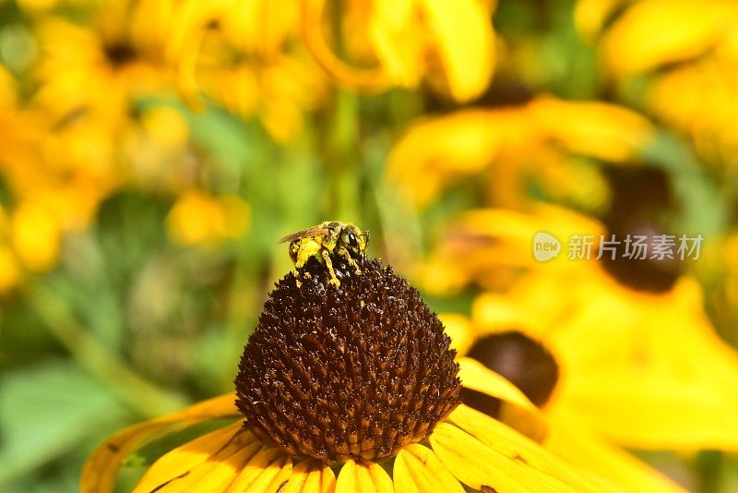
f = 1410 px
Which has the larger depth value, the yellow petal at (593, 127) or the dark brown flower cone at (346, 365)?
The yellow petal.

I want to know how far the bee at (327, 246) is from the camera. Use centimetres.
13.5 centimetres.

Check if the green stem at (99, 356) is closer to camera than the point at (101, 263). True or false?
True.

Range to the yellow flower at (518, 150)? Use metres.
0.236 metres.

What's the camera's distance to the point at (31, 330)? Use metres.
0.231 metres.

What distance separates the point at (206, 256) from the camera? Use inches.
9.9 inches.

